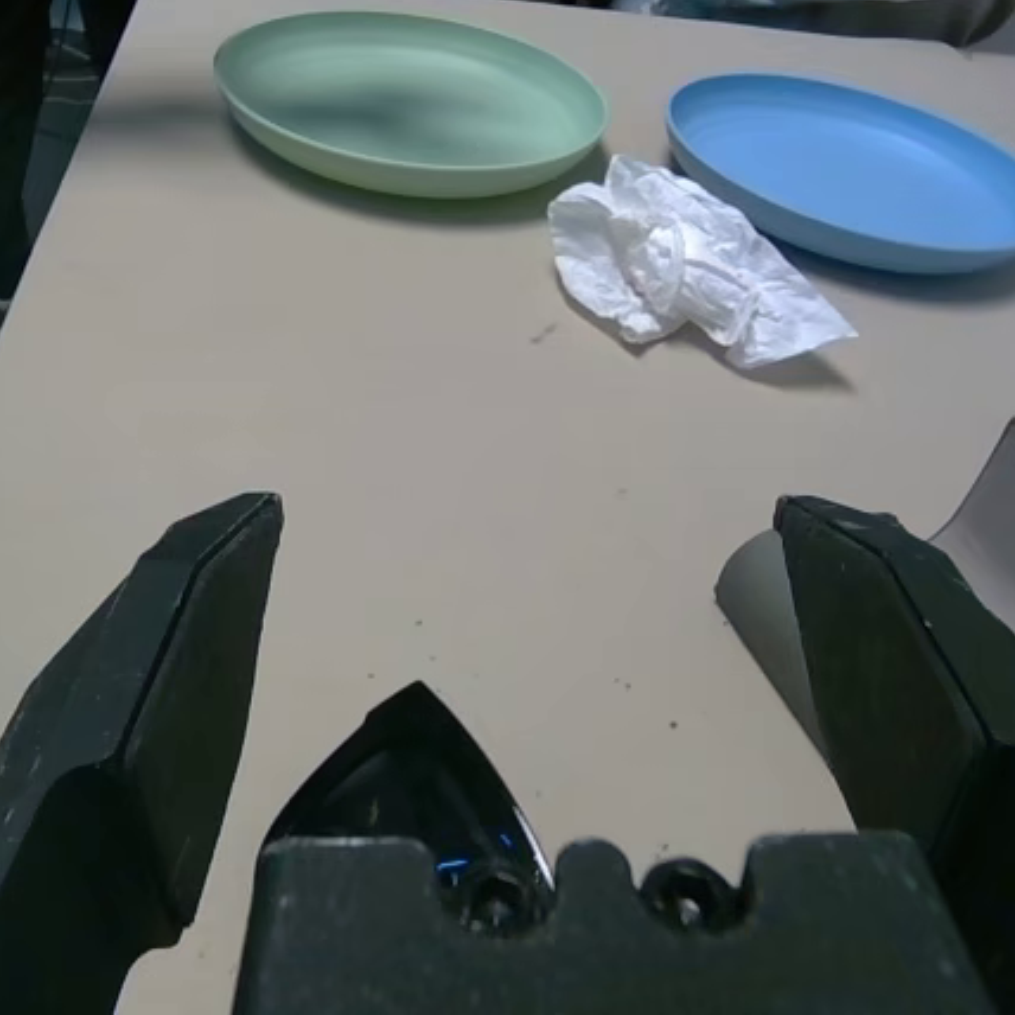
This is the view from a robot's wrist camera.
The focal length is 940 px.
Question: To centre the pale blue plate at (850, 174) in the photo, should the camera be panned right or left?
Answer: right

Question: Suppose the picture is rotated 270 degrees counterclockwise. Is the pale blue plate at (850, 174) then in the top or bottom half?
Answer: bottom

